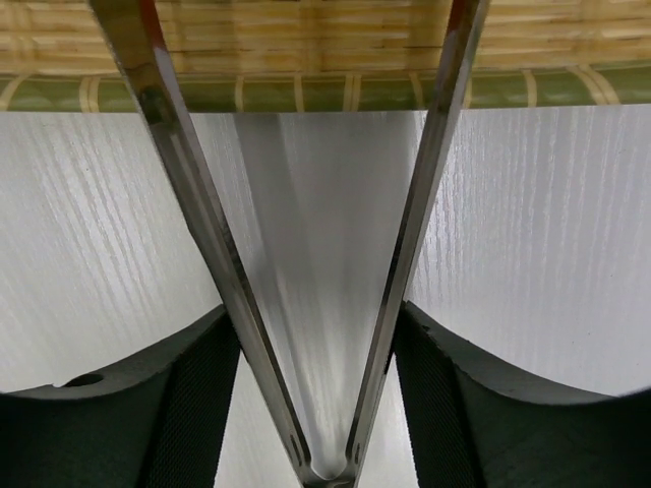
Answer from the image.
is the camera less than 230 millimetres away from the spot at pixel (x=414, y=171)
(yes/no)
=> Yes
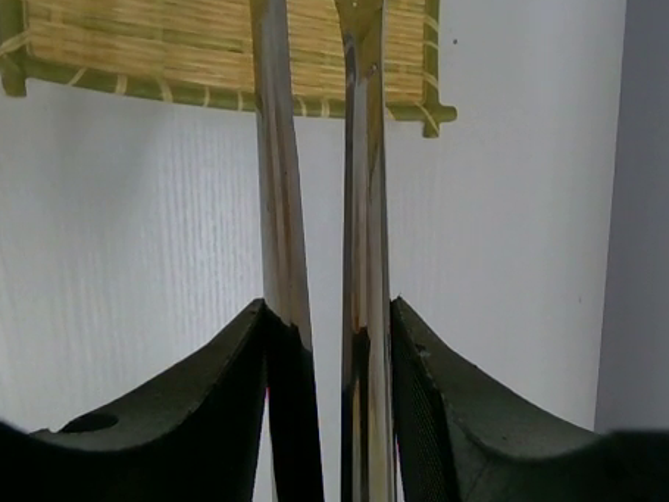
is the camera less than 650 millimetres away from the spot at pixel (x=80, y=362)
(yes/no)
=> Yes
